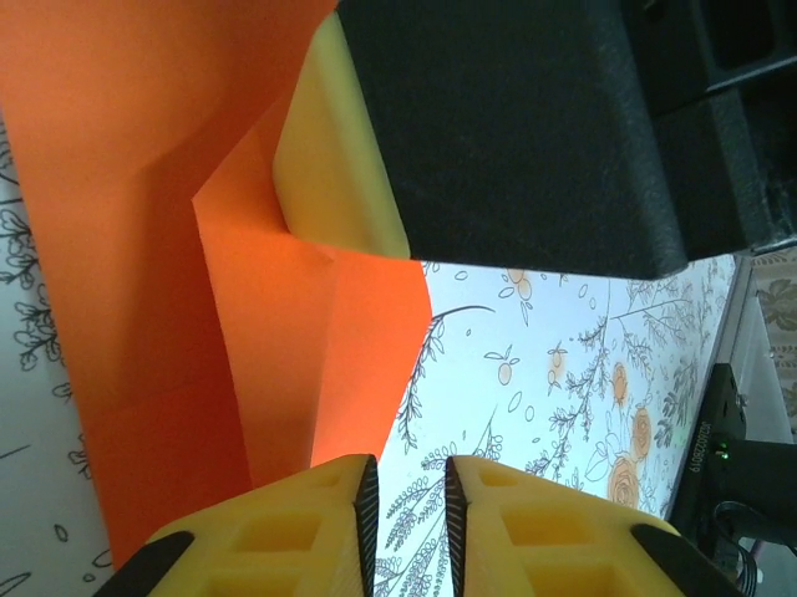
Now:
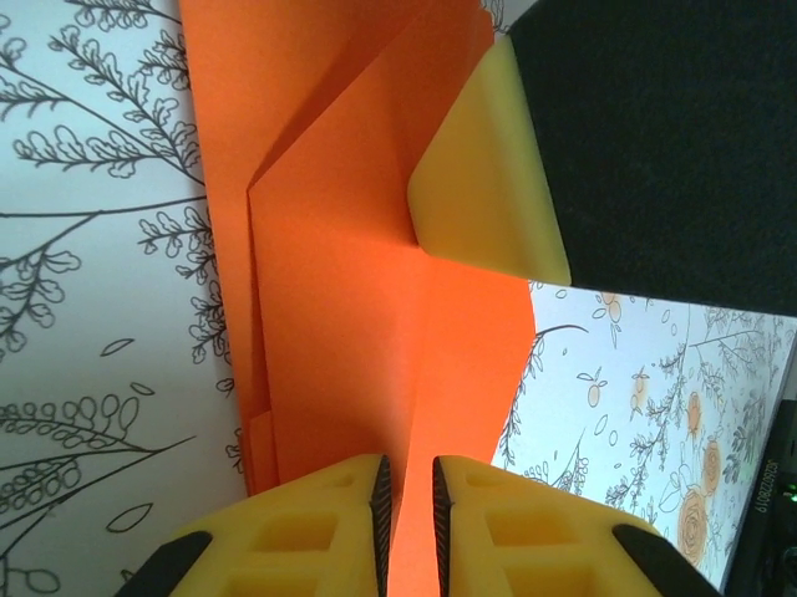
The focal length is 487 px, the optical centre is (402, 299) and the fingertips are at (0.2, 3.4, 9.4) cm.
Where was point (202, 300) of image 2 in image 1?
[29, 305]
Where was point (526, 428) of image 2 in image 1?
[427, 410]
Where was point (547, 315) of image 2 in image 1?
[446, 297]
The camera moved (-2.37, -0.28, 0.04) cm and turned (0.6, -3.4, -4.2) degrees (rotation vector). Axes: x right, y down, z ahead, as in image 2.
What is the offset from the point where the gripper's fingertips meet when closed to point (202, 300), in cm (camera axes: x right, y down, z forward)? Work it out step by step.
Match in image 1: (29, 305)
Lens distortion: small
With the camera's turn undone = (29, 305) rotated by (-0.6, 3.4, 4.2) degrees = (73, 285)
Shift in x = 73 - 202 = -129 px
Pixels from centre = 73 - 402 = -329 px
Depth = (focal length * move right - pixels from centre * move ahead) / shift = (487 * (-2.37) - (-329) * 0.04) / (-129) = (-1154.19 - (-13.16)) / (-129) = -1141.03 / (-129) = 8.8 cm
Right of the camera = (x - centre x) * depth / focal length = (202 - 402) * 8.8 / 487 = -3.6 cm
Down from the camera = (y - centre y) * depth / focal length = (300 - 299) * 8.8 / 487 = 0.0 cm
From the fingertips = (right, down, depth) - fingertips = (-3.6, 0.0, 8.8) - (0.2, 3.4, 9.4) = (-3.8, -3.4, -0.6) cm
Between the fingers? no
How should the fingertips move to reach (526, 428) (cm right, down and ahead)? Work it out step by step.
Match in image 1: (427, 410)
Lens distortion: small
With the camera's turn undone = (427, 410) rotated by (-0.6, 3.4, 4.2) degrees = (448, 418)
Shift in x = 448 - 526 = -78 px
Pixels from centre = 448 - 402 = 46 px
Depth = (focal length * move right - pixels from centre * move ahead) / shift = (487 * (-2.37) - 46 * 0.04) / (-78) = (-1154.19 - 1.84) / (-78) = -1156.03 / (-78) = 14.8 cm
Right of the camera = (x - centre x) * depth / focal length = (526 - 402) * 14.8 / 487 = 3.8 cm
Down from the camera = (y - centre y) * depth / focal length = (428 - 299) * 14.8 / 487 = 3.9 cm
From the fingertips = (right, down, depth) - fingertips = (3.8, 3.9, 14.8) - (0.2, 3.4, 9.4) = (3.6, 0.5, 5.4) cm
Between the fingers? no
